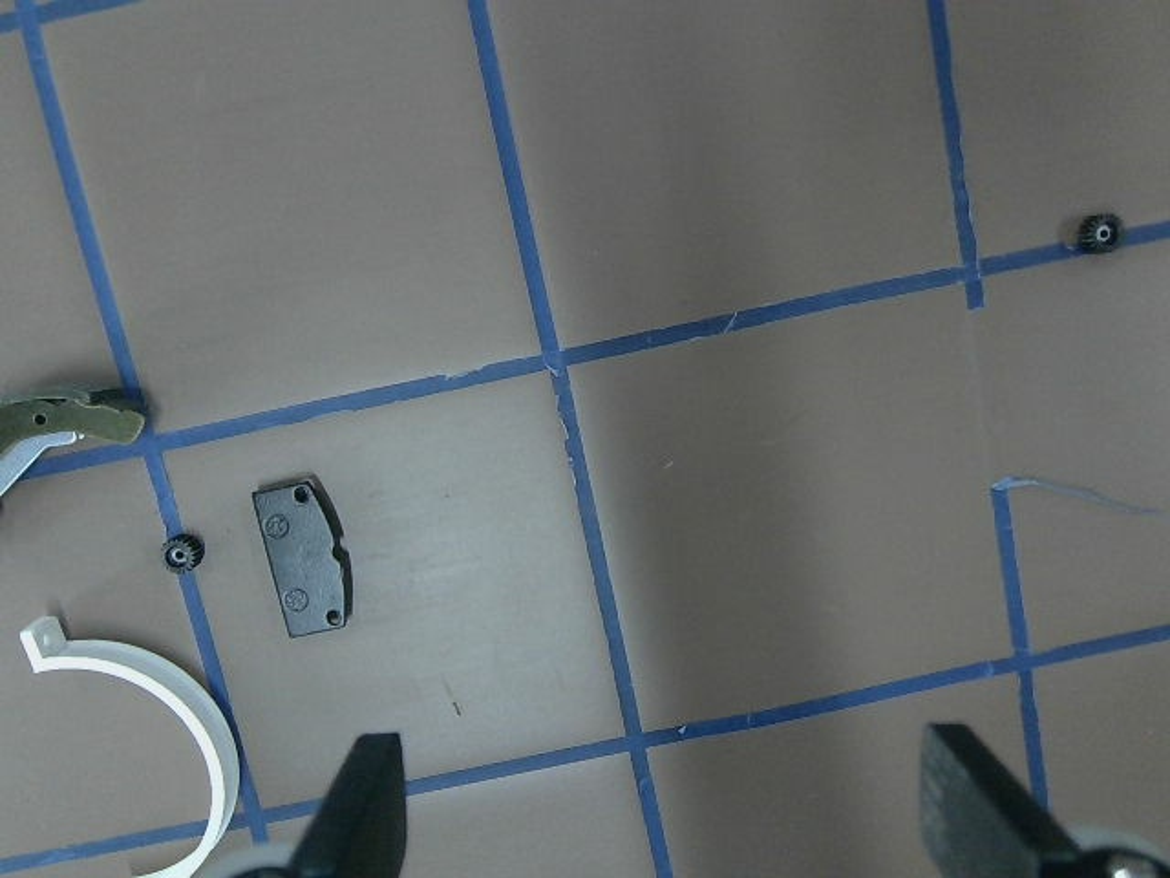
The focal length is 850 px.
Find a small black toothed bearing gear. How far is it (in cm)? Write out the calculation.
Location: (1099, 236)
Edges: (1077, 234), (1123, 234)
Size in the image = 1123 - 1077 = 46 px
Physical size ~ 2.6 cm
Distance from the camera = focal length * physical size / size in the image = 850 * 2.6 / 46 = 48.0 cm
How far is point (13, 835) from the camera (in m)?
0.52
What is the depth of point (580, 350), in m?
0.48
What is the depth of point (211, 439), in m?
0.49
